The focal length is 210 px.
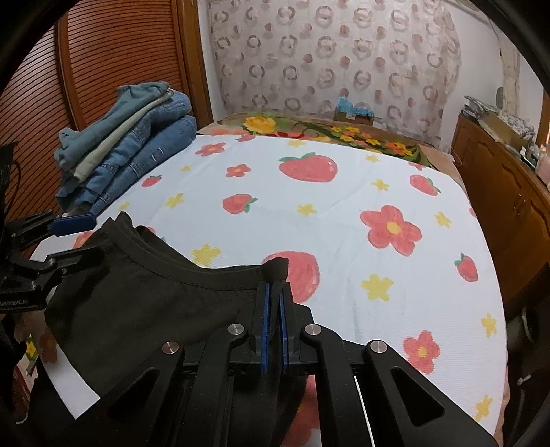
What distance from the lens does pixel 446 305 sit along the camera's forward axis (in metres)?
0.131

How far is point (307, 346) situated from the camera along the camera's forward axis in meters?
0.075

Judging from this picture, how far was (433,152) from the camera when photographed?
0.941 metres

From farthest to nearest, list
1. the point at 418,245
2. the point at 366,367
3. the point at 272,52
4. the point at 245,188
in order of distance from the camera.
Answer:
the point at 272,52
the point at 245,188
the point at 418,245
the point at 366,367

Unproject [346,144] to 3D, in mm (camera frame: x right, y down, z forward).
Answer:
(356, -448, 944)

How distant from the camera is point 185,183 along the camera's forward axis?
0.876 feet

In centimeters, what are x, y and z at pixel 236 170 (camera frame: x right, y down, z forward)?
(-5.0, -8.8, 27.7)

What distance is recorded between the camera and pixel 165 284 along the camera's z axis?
15.5 centimetres

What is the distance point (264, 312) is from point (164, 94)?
38.1cm

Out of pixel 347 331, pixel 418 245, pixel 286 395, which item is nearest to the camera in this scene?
pixel 286 395

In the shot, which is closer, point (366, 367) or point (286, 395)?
point (366, 367)

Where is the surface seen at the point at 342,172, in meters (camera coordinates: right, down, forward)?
(0.090, -0.083, 0.261)

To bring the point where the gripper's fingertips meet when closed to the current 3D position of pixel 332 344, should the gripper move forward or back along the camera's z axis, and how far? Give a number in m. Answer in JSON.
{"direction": "back", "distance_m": 0.058}

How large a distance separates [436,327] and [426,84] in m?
1.972

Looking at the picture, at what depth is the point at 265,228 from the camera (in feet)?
0.661

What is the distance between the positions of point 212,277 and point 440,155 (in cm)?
139.8

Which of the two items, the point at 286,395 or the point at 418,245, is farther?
the point at 418,245

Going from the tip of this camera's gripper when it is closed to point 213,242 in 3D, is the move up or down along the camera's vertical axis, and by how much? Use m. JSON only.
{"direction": "up", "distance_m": 0.030}

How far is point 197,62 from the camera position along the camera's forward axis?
1.393 metres

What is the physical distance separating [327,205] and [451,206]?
184 millimetres

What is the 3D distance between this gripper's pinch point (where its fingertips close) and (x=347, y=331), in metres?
0.057

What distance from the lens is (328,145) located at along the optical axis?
1.043ft

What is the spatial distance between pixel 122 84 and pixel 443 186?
1125 mm

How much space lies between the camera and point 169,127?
0.316 metres

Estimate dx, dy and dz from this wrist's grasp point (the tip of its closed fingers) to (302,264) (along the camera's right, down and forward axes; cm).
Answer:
(2.2, -1.4, 4.2)

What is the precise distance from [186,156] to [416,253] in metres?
0.355

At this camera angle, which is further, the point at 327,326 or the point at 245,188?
the point at 245,188
